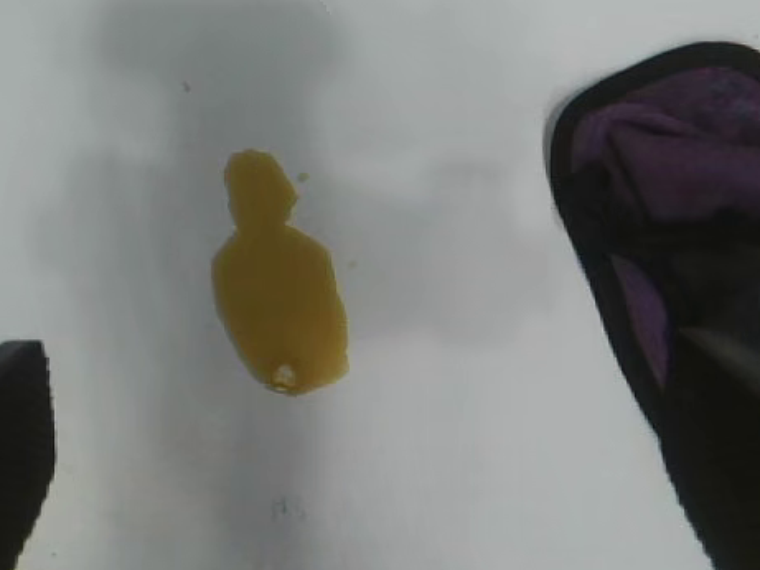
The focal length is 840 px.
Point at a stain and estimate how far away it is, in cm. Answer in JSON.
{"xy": [277, 299], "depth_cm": 29.1}
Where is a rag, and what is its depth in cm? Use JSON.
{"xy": [714, 233], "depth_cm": 24.4}
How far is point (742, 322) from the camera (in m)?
0.231
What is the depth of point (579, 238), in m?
0.263
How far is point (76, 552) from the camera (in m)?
0.305
